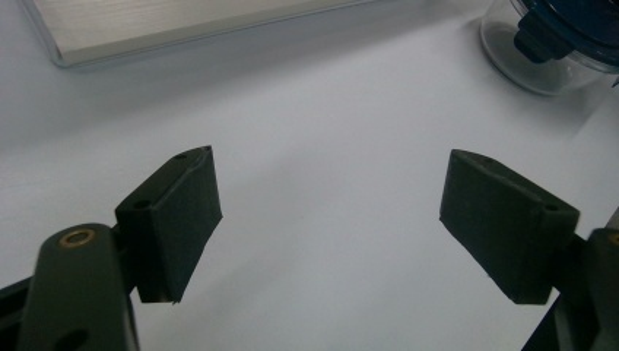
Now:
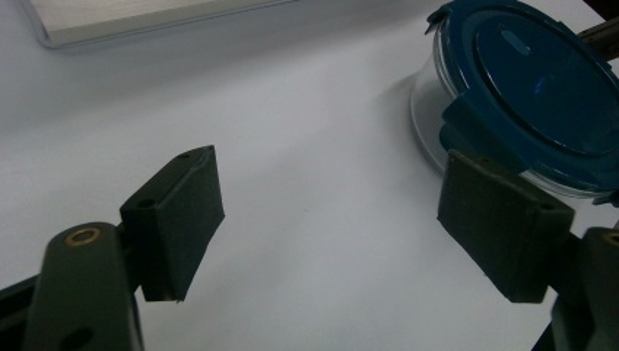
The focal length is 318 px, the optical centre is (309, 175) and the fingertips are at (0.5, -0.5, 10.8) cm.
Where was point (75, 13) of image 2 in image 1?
[87, 35]
